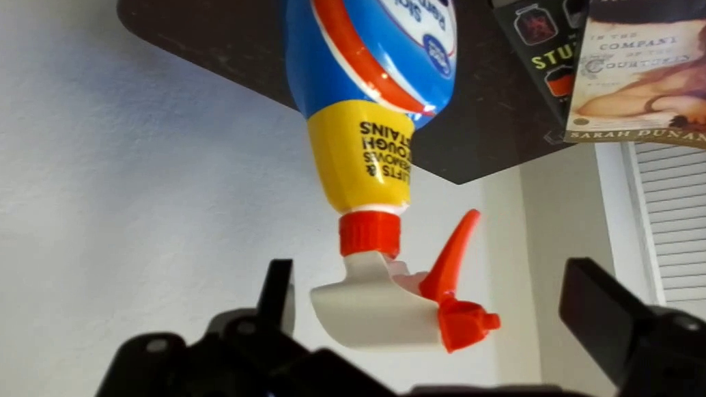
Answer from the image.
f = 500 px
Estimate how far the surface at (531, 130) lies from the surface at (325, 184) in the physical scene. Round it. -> 39 cm
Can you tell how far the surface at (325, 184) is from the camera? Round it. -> 26 cm
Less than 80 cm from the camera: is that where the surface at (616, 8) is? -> yep
